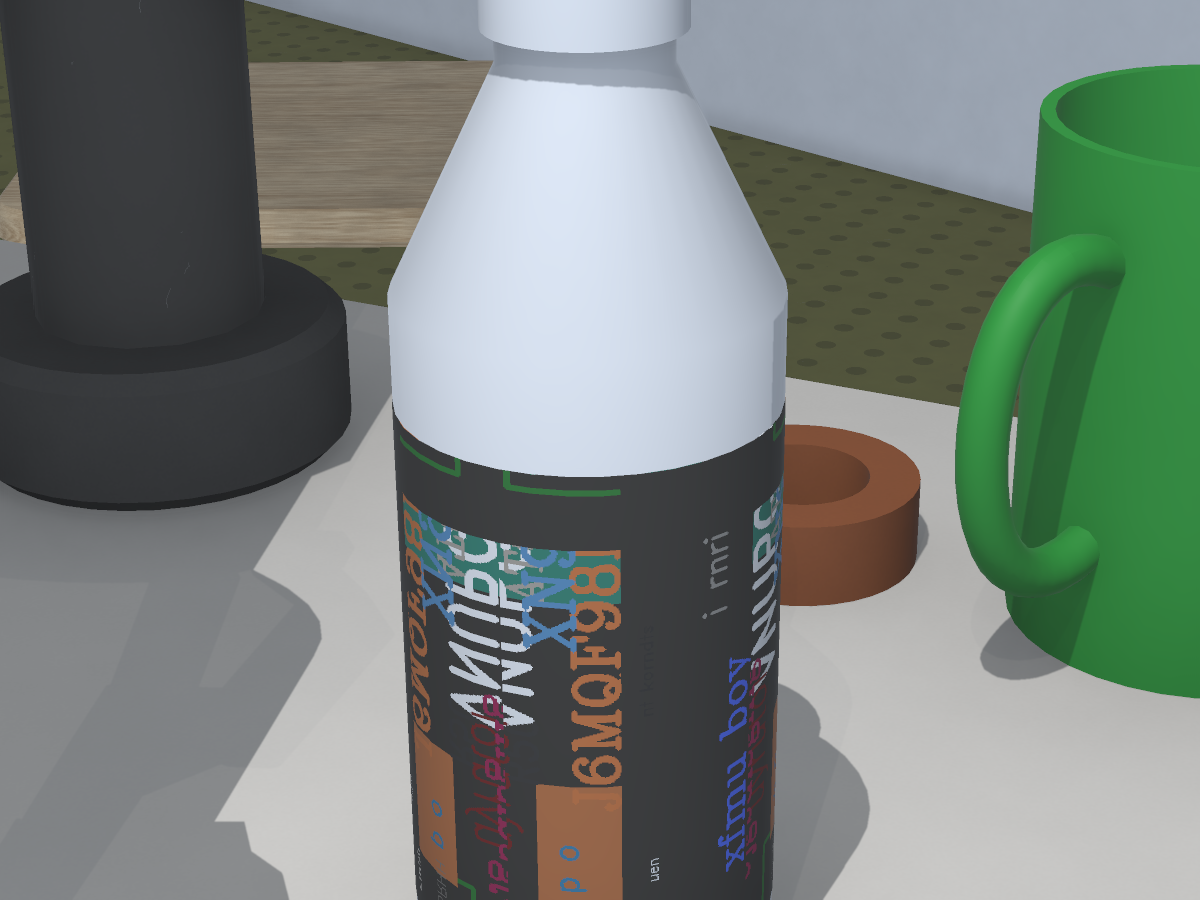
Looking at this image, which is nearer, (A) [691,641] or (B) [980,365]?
(A) [691,641]

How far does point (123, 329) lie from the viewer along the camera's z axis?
549mm

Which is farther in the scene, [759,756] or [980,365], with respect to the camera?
[980,365]

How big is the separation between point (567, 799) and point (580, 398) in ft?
0.214

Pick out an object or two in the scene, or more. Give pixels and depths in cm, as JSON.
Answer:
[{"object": "mug", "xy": [1098, 389], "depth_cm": 45.5}]

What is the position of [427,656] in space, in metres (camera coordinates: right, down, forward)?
(-0.026, 0.031, 0.352)

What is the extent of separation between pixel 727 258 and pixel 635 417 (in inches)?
1.04

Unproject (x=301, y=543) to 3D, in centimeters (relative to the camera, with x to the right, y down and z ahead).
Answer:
(-6.9, 2.1, 53.5)

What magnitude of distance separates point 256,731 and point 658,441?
16.5 centimetres

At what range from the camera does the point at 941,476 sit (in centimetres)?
56.5

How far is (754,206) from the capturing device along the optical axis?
313.4cm

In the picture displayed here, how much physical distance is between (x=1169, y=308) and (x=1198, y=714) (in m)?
0.084

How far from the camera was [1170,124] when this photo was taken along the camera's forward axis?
496mm

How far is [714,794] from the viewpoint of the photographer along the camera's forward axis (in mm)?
355

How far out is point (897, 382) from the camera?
257.8cm

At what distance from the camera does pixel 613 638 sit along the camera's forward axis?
0.336m

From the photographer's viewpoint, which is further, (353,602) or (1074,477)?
(353,602)

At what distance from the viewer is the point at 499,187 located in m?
0.323
